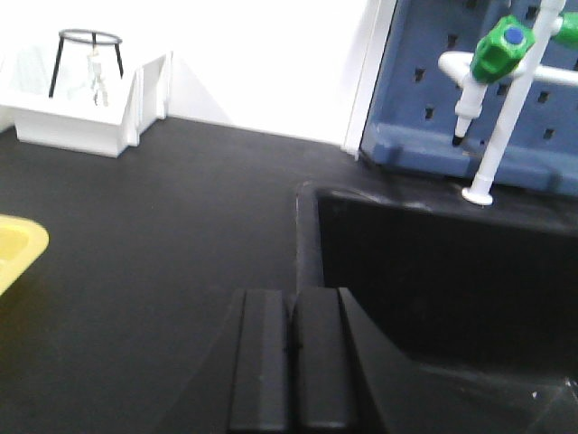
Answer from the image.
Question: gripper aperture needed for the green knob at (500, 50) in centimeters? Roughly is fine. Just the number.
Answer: 4

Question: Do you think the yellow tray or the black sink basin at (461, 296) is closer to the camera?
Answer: yellow tray

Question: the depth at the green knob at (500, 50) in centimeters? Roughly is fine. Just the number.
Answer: 39

